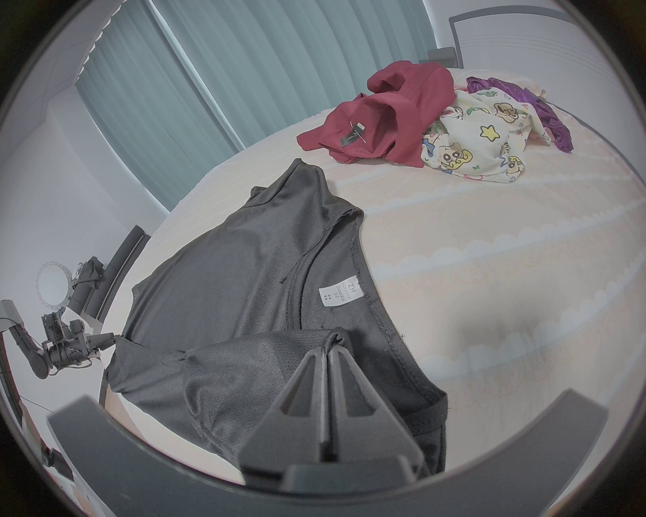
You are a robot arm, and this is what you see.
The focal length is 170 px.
Distance of the point at (408, 357) from the lens? (Unit: cm)
=> Approximately 9.1 centimeters
How much distance separates the camera from the point at (380, 263)? (Unit: cm)
=> Approximately 14.2 centimeters
Between the point at (380, 263) and the point at (296, 246), what's the distance? (Unit: cm)
=> Approximately 8.6 centimeters
How much distance lies between the point at (222, 142) and the point at (425, 372), point to point? (Unit: cm)
=> Approximately 199.1 centimeters
Looking at this photo, is the point at (296, 246) or the point at (222, 142) farther from where the picture was taken?
=> The point at (222, 142)
Find the depth of the point at (425, 372). (Unit: cm)
=> Approximately 8.4 centimeters
